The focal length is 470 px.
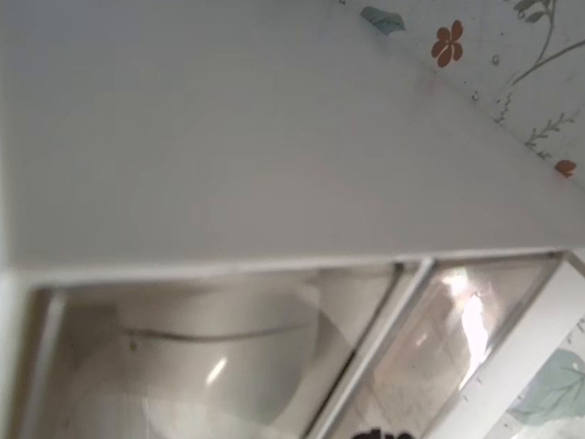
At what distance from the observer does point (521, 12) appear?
0.152 metres

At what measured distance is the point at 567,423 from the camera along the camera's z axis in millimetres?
139

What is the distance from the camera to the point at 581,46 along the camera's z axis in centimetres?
13.4

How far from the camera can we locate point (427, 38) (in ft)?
0.619

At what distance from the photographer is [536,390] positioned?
147mm

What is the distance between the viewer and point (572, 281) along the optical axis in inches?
5.33

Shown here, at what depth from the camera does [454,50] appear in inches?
6.95

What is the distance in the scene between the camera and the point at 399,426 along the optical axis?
121mm

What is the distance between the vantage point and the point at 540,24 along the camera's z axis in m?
0.146
